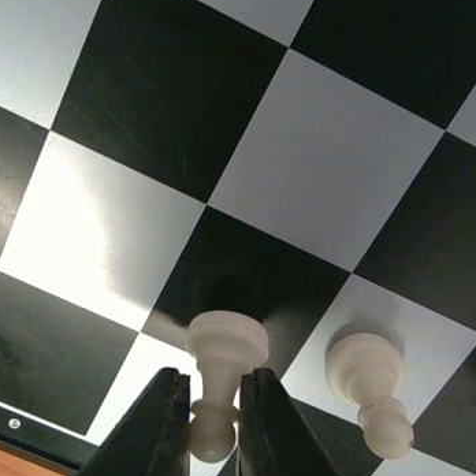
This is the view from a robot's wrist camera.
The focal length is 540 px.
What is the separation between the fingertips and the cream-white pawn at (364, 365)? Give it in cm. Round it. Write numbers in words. three centimetres
